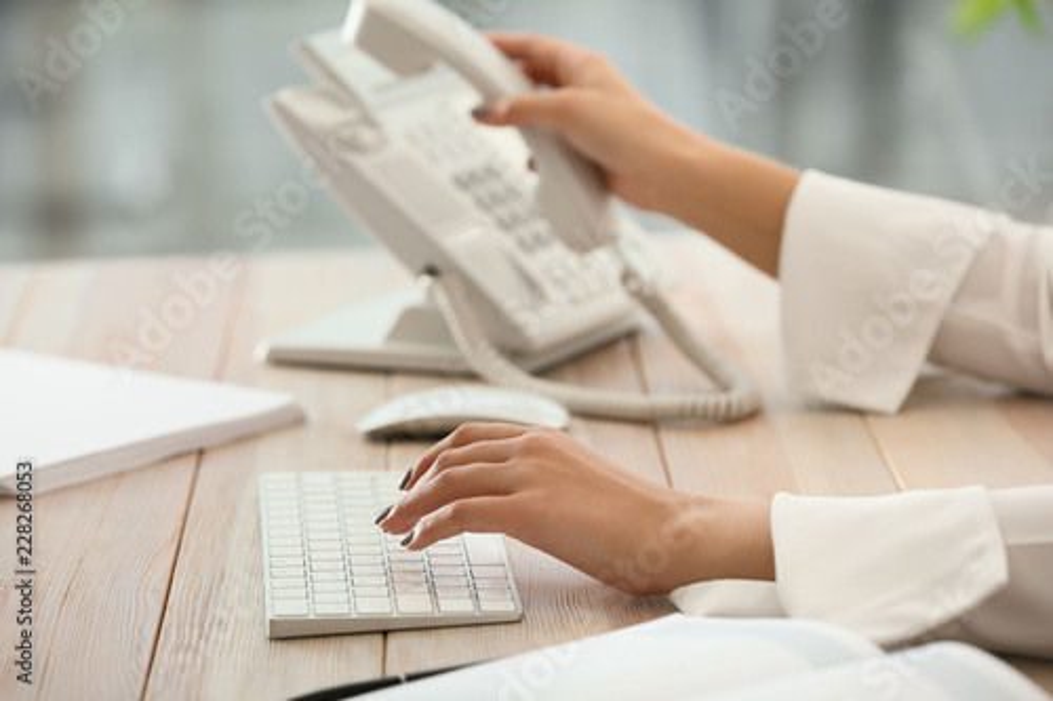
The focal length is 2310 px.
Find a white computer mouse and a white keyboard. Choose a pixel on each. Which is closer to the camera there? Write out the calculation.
White computer mouse: pixel (460, 411), depth ≈ 127.1 cm
White keyboard: pixel (369, 563), depth ≈ 107.9 cm
Depths: 107.9 < 127.1
Closer: white keyboard
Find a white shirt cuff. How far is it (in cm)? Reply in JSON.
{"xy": [872, 563], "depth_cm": 100.6}
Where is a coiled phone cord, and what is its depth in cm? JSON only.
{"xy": [586, 396], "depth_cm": 134.0}
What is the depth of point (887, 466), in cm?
123.9
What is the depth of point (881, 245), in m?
1.349
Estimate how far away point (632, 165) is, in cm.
141.6
